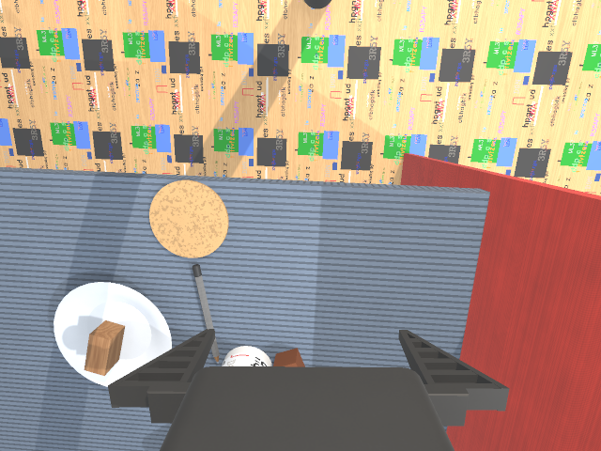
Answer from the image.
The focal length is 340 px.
Estimate the distance that separates the coaster at pixel (189, 219) and the block at pixel (104, 348). Round it. Tell me briefly. Answer: About 20 centimetres apart.
Order the spot at pixel (596, 318) and the spot at pixel (530, 282) by distance to the camera: which is closest? Tell me briefly. Answer: Going with the spot at pixel (596, 318).
the spot at pixel (498, 76) vs the plate at pixel (116, 309), which is further away
Tell me briefly. Answer: The spot at pixel (498, 76), by depth.
The coaster at pixel (189, 219) — depth? Round it. Tell me briefly. Answer: 42 centimetres from the camera.
Need depth of the pencil at pixel (205, 306) from the camera. Round it. Tell me briefly. Answer: 44 centimetres or so.
The spot at pixel (326, 48) is how far from the camera? Round it. Tell me briefly. Answer: It's about 97 centimetres away.
Tell me if the block at pixel (104, 348) is beyond 20 centimetres from the camera. Return a boolean. Answer: True
what is distance of the spot at pixel (539, 395) to the camera
Round it. Tell me briefly. Answer: Roughly 37 centimetres.
